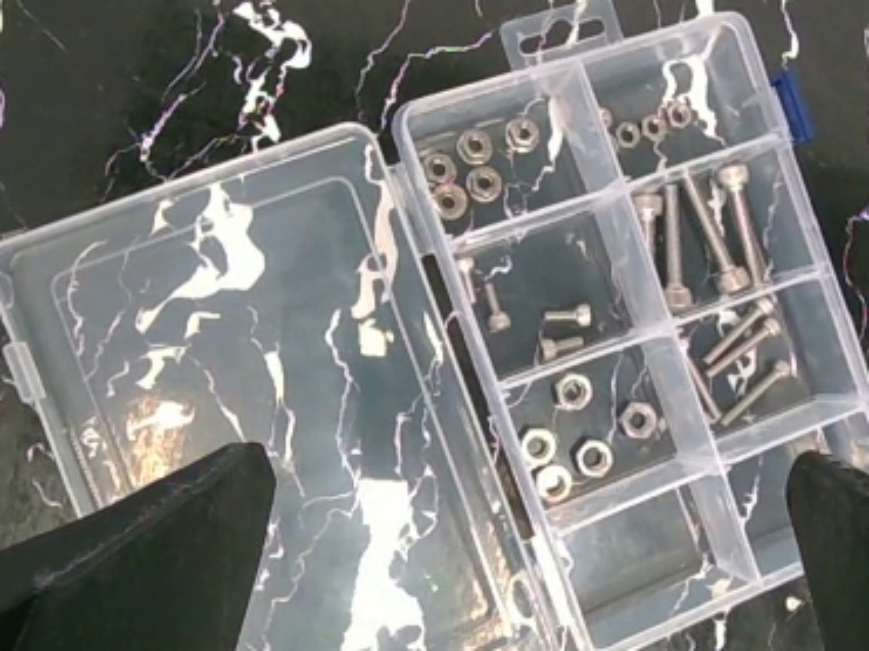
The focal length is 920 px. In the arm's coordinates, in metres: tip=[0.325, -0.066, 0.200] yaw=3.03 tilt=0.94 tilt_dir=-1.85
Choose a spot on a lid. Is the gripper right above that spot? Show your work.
Lid: at (244, 300)
Going straight down, the gripper lands at: (421, 437)
Offset right in the picture ≈ -0.063 m
Offset up in the picture ≈ 0.048 m
Picture right, in the arm's axes = (cos(yaw), sin(yaw)) = (cos(3.03), sin(3.03)) = (-0.994, 0.111)
Picture up, in the arm's axes = (-sin(yaw), cos(yaw)) = (-0.111, -0.994)
Move = offset right · picture right + offset up · picture up = -0.063 · (-0.994, 0.111) + 0.048 · (-0.111, -0.994) = (0.057, -0.055) m
Goal = tip + move = (0.325, -0.066) + (0.057, -0.055) = (0.382, -0.121) m
Length of the move = √(0.057² + (-0.055)²) = 0.079 m
Lined up (within 0.02 m)? 0.079 ≥ 0.02, so no
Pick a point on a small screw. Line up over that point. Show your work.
Small screw: at (781, 371)
Going straight down, the gripper lands at: (421, 437)
Offset right in the picture ≈ 0.141 m
Offset up in the picture ≈ 0.027 m
Picture right, in the arm's axes = (cos(yaw), sin(yaw)) = (cos(3.03), sin(3.03)) = (-0.994, 0.111)
Picture up, in the arm's axes = (-sin(yaw), cos(yaw)) = (-0.111, -0.994)
Move = offset right · picture right + offset up · picture up = 0.141 · (-0.994, 0.111) + 0.027 · (-0.111, -0.994) = (-0.143, -0.011) m
Goal = tip + move = (0.325, -0.066) + (-0.143, -0.011) = (0.182, -0.077) m
Length of the move = √((-0.143)² + (-0.011)²) = 0.143 m
Lined up already (within 0.02 m)? 0.143 ≥ 0.02, so no
